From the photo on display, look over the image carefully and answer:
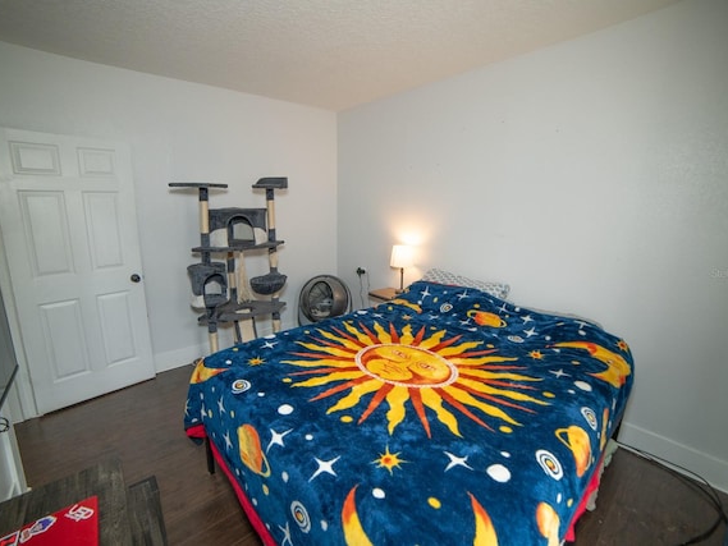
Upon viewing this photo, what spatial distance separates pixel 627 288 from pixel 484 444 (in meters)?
1.63

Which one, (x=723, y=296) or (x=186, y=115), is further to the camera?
(x=186, y=115)

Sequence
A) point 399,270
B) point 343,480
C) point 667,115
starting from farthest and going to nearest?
point 399,270, point 667,115, point 343,480

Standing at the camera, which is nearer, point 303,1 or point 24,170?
point 303,1

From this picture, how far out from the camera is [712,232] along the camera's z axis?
1853 millimetres

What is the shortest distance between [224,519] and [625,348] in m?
2.36

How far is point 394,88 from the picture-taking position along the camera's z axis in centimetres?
309

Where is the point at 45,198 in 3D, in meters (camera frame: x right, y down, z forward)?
(-2.21, -0.51, 2.22)

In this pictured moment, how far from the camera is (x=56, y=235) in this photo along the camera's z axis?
7.51 ft

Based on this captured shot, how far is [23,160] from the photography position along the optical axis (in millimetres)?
2123

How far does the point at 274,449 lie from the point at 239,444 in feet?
0.82

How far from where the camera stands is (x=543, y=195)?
242 centimetres

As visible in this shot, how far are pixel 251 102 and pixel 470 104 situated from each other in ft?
6.64

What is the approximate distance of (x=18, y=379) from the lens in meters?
2.22

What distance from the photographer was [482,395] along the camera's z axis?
57.8 inches

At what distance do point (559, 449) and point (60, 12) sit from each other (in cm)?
314

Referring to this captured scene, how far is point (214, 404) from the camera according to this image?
155 centimetres

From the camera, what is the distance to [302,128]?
3619 millimetres

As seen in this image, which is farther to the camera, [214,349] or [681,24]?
[214,349]

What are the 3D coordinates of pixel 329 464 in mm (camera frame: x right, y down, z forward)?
(-115, 619, 1076)

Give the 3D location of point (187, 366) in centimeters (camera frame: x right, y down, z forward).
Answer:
(-168, 88, 310)

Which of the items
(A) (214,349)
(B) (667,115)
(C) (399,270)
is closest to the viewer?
(B) (667,115)

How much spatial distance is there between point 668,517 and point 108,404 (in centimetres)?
353
